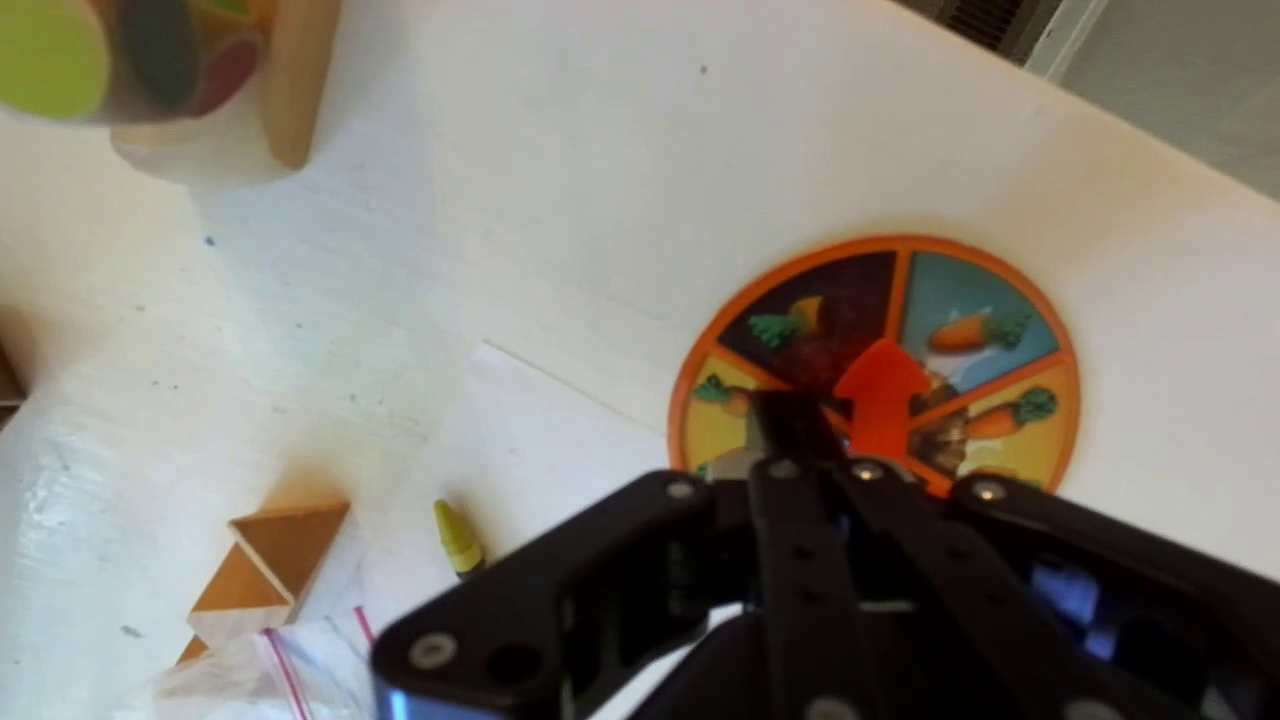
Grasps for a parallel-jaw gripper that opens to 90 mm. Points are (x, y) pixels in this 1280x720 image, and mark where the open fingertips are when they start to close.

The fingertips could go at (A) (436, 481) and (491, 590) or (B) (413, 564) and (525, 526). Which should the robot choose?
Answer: B

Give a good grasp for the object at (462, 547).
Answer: [[400, 551], [530, 523]]

